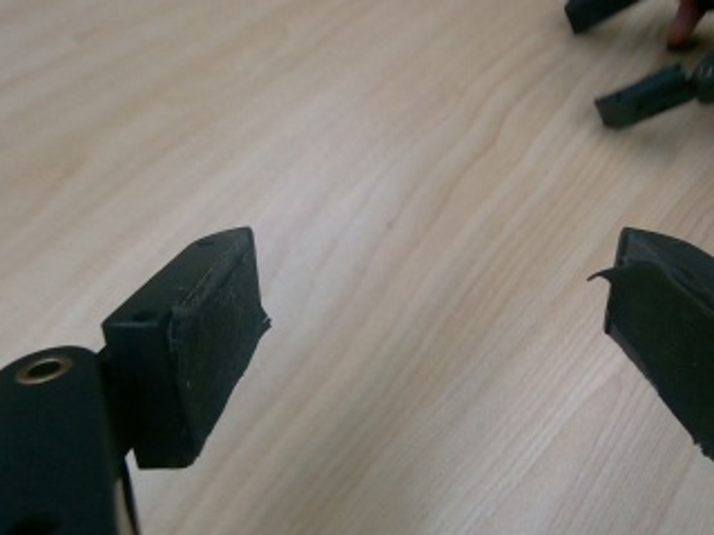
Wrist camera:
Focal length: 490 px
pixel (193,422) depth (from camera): 0.078m
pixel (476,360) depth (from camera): 0.188m
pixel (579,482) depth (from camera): 0.170m
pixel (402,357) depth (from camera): 0.188m
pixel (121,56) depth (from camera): 0.250m
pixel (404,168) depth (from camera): 0.228m
